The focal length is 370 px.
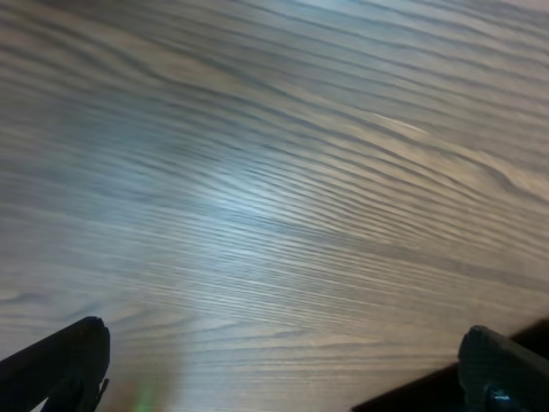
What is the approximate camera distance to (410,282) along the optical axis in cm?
25.3

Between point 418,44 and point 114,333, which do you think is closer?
point 418,44

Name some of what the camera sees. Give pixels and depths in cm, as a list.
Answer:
- table [262,196]: 19.7 cm

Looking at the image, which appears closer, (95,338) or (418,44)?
(95,338)

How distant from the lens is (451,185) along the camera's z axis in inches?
8.13

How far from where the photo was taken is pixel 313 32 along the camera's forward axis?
0.152 meters

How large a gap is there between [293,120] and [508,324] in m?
0.264

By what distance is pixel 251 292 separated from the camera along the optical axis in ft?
0.792

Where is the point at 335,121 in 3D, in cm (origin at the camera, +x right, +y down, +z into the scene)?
(2.9, -4.0, 17.6)

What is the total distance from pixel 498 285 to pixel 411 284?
0.232 ft

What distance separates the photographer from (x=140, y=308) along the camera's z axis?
239 mm

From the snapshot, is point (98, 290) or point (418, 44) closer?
point (418, 44)

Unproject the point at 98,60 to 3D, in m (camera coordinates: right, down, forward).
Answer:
(-0.070, -0.058, 0.150)

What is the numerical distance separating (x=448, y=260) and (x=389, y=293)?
0.151 ft

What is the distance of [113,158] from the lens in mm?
176

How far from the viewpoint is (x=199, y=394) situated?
0.310 meters

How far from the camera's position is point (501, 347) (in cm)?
7.7
